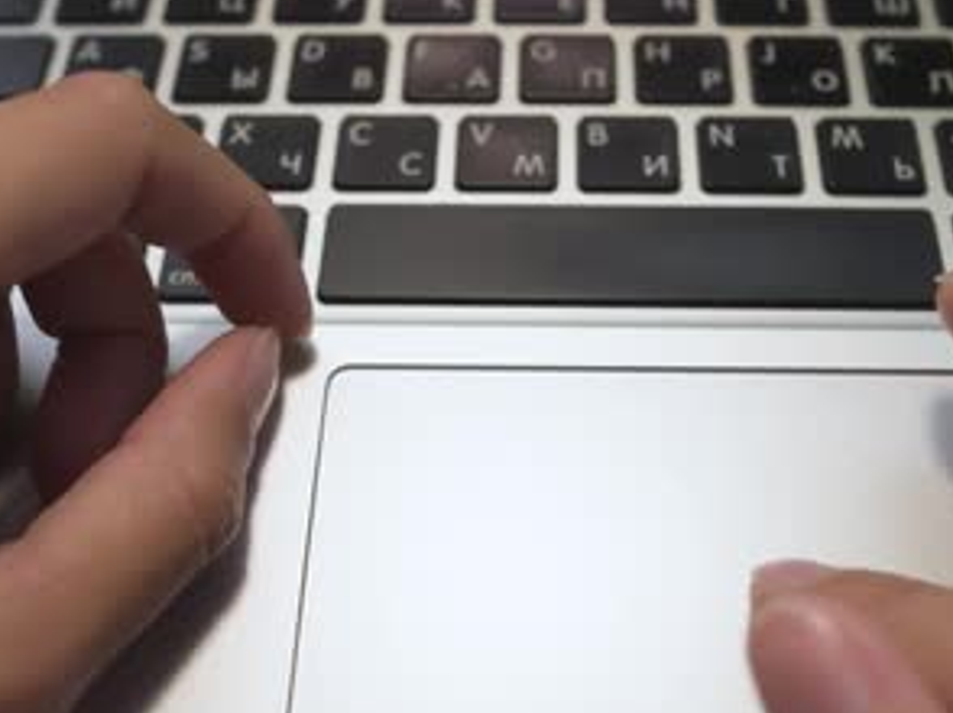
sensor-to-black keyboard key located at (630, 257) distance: 0.21 metres.
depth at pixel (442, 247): 0.21 metres.
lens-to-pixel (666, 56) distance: 0.23 metres.
